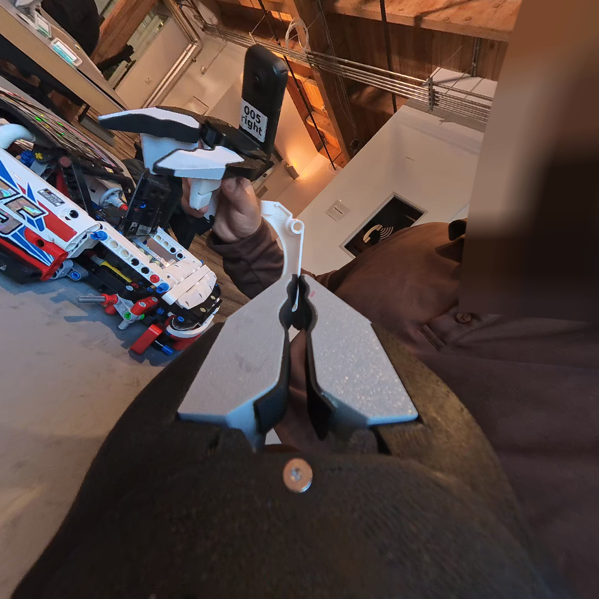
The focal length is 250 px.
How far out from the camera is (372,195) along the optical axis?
289.3cm

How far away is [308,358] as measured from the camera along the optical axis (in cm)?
8.1

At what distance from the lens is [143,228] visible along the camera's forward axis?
20.4 centimetres

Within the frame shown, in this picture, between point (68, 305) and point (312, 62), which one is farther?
point (312, 62)

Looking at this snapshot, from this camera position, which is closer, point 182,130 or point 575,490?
point 575,490

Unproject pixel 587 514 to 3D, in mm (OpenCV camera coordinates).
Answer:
(175, 131, 153)

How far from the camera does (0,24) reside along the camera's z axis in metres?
0.35

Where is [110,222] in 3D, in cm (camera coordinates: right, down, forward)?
(-13.9, -5.6, 18.4)

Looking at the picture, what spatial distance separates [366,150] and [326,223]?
103.5 centimetres

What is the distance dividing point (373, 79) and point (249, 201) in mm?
3822

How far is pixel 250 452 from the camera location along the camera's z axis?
0.06 metres

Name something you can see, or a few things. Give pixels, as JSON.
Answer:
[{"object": "car", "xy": [97, 246]}]

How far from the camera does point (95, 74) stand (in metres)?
0.52

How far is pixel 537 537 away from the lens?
159 mm

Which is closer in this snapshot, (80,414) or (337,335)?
(337,335)

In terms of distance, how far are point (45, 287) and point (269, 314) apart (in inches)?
6.38

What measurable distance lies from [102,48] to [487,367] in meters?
4.07

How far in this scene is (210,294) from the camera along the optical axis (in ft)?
0.80
